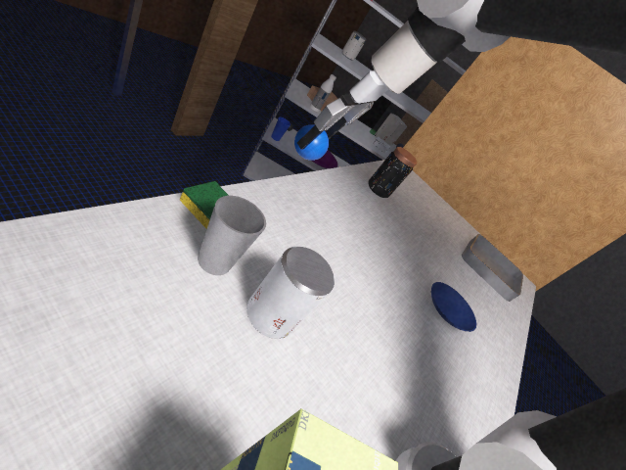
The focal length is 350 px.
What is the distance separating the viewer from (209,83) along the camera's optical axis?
1734mm

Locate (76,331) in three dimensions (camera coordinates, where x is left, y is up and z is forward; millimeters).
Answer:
(233, -95, 341)

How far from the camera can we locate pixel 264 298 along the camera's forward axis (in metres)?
0.424

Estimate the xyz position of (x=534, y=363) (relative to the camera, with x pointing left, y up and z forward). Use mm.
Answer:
(-1423, -826, 2222)

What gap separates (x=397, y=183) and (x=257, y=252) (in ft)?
1.668

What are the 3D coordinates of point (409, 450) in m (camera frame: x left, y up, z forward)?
(-0.117, -0.263, 0.422)

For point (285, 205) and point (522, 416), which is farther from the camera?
point (285, 205)

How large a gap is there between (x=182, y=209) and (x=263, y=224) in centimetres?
15.9

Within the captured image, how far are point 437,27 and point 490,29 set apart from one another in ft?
0.196

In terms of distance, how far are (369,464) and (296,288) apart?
21.5cm

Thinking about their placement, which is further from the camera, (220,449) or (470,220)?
(470,220)

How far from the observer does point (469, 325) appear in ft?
2.333

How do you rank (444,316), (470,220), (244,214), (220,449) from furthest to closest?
(470,220), (444,316), (244,214), (220,449)

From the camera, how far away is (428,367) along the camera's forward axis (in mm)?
579

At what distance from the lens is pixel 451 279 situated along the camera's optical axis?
839 millimetres

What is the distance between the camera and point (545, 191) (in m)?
1.047

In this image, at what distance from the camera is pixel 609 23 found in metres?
0.291

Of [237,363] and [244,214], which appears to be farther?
[244,214]

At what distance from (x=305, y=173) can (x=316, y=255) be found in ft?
1.343

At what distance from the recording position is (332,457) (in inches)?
7.19

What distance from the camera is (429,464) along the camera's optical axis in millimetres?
409

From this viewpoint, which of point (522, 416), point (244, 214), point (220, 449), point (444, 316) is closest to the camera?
point (220, 449)

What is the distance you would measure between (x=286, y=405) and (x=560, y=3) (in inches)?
19.32
